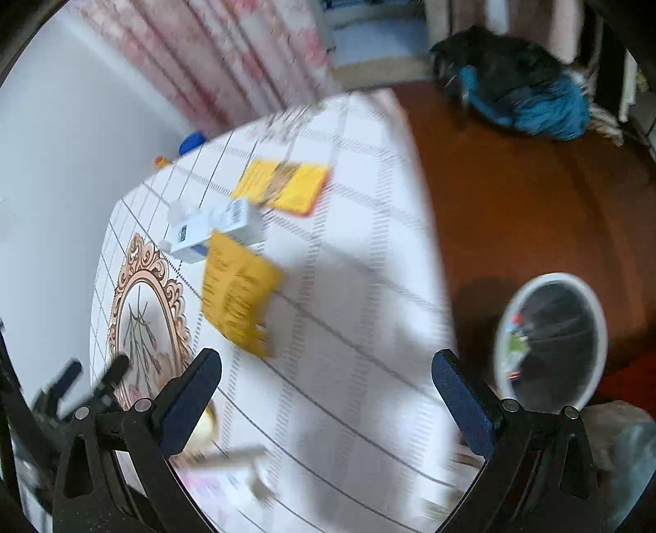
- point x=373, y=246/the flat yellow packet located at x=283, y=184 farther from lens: the flat yellow packet located at x=283, y=184
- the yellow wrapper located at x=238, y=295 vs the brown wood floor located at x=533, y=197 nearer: the yellow wrapper
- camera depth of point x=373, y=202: 224 mm
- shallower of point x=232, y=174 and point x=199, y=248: point x=199, y=248
